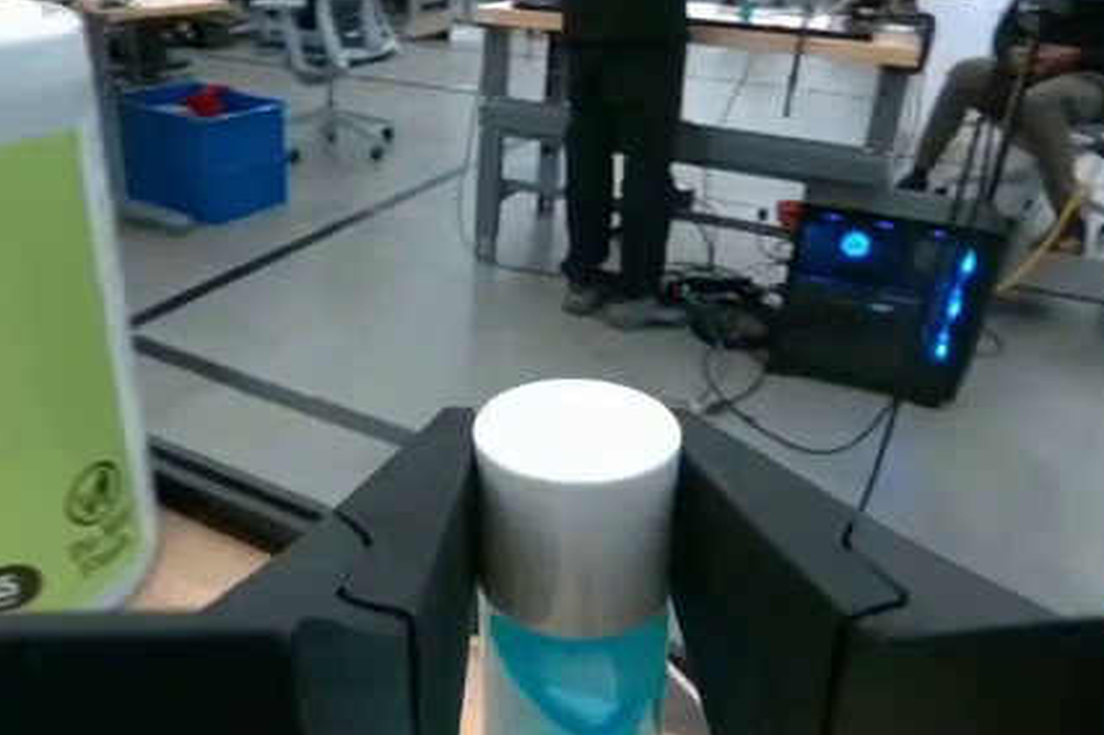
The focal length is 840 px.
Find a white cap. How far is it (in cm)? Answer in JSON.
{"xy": [577, 437], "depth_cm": 8.9}
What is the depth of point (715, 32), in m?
2.091
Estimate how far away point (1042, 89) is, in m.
2.450
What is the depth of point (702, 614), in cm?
8.4
